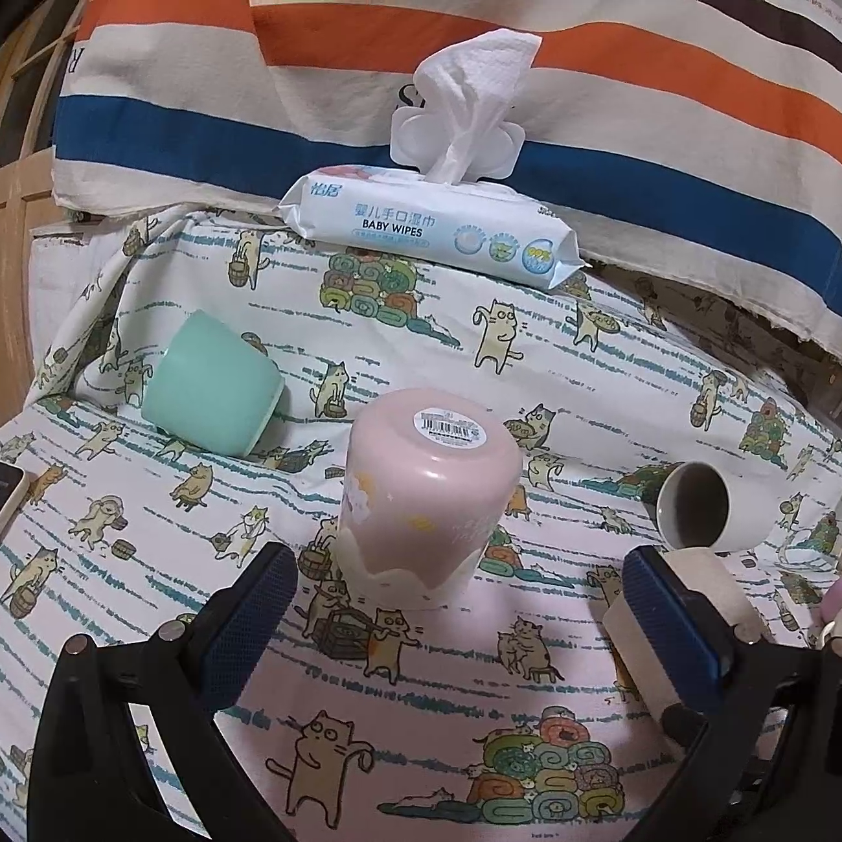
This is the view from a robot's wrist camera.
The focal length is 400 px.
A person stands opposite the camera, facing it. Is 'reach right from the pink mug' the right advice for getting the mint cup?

yes

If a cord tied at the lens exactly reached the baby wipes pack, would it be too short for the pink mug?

no

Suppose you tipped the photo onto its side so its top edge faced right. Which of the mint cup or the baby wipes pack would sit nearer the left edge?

the mint cup

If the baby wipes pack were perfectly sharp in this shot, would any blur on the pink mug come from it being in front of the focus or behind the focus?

in front of the focus

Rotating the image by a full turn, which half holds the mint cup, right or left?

left

